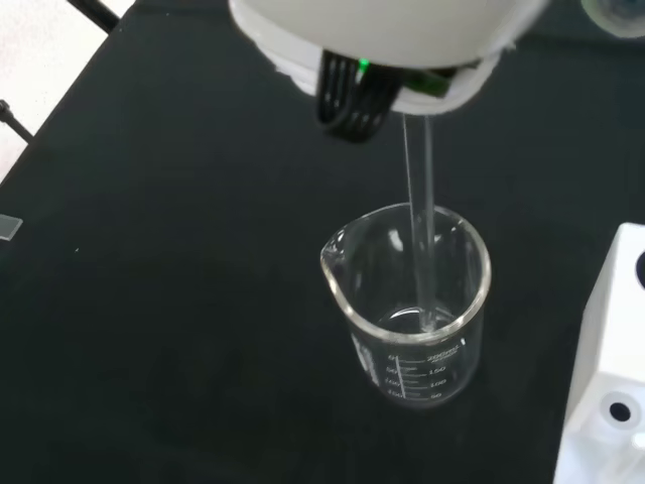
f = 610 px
[INFO] direct distance the spot at (194, 78)–the white test tube rack seen at (609, 384) (centimeters): 38.7
[INFO] camera-to-spot at (316, 154) distance (centimeters): 43.6
